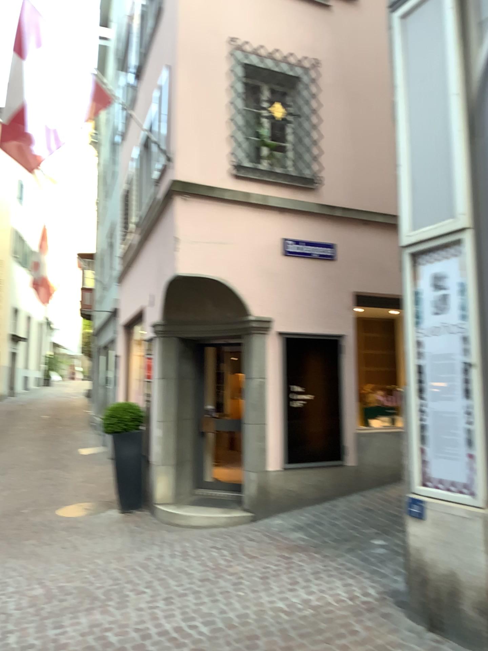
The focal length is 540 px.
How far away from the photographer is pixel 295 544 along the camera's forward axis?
191 inches

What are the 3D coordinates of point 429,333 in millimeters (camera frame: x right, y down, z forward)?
(1177, 93, 3395)

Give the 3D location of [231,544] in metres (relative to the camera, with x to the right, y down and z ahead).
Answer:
(-0.11, 2.06, 4.91)

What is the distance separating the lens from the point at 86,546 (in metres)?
4.89

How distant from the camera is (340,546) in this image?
4.75m

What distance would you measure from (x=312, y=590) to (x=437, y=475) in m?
1.27

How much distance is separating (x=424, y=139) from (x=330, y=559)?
10.8 ft

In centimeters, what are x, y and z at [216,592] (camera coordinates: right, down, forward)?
(-19, 193, 380)

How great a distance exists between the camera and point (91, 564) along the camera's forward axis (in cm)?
443

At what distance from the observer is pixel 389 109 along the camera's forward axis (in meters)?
4.83

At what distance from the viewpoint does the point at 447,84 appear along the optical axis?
335cm

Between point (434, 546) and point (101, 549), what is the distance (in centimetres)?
299

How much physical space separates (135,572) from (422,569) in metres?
2.23

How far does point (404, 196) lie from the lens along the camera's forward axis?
353cm

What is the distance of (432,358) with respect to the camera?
3377mm

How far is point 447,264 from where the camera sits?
3.33 m
